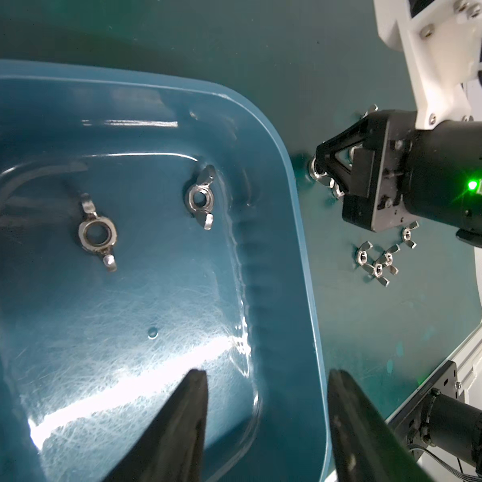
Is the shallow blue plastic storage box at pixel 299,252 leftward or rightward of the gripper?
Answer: Right.
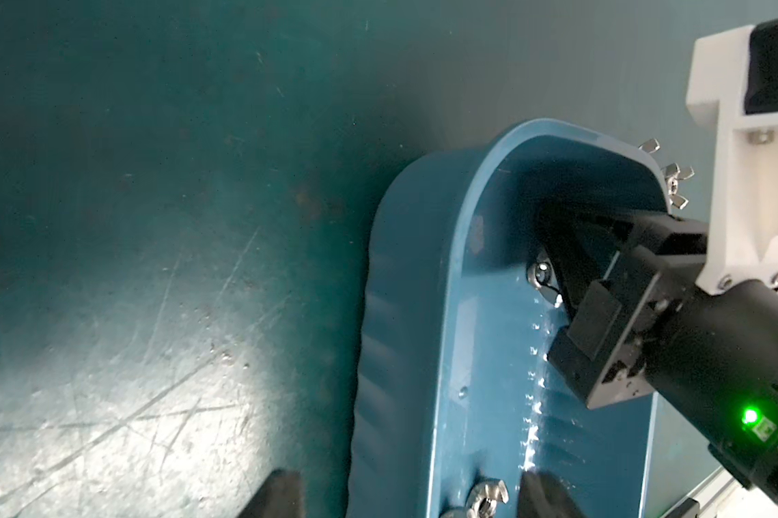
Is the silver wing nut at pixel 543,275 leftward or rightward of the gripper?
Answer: Right.
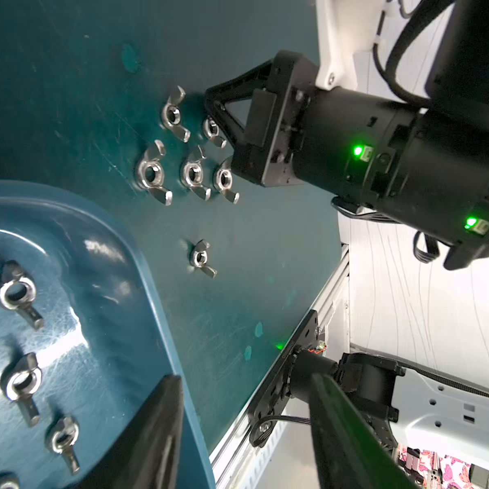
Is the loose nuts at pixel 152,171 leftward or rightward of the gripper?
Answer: Left.
